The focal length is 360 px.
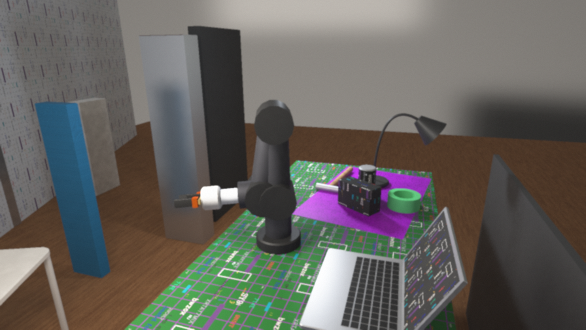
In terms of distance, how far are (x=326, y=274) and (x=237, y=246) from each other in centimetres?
29.4

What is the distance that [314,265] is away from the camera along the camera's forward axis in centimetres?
95.4

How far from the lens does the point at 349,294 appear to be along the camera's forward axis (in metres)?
0.822

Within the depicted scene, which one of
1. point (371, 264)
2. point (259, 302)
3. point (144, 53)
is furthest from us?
point (144, 53)

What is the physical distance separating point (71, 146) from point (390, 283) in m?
1.773

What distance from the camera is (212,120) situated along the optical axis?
8.586 feet

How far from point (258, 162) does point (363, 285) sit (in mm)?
411

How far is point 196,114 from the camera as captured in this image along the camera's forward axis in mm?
2248

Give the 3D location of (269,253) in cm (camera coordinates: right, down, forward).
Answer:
(-6.7, 24.9, 100.5)

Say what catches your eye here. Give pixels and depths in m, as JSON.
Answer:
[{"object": "laptop", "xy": [388, 285], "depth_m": 0.850}, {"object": "hammer", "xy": [335, 183], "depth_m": 1.470}, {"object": "box", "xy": [359, 196], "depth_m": 1.238}]

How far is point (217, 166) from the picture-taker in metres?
2.742

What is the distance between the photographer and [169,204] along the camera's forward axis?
246.3 centimetres

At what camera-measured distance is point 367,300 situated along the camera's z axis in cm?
80.0

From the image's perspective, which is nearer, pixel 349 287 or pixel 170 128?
pixel 349 287

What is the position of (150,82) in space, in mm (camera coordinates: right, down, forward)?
(-885, -515, 2212)

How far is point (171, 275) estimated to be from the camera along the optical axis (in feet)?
7.034

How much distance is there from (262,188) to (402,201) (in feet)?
1.786

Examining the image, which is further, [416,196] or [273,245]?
[416,196]
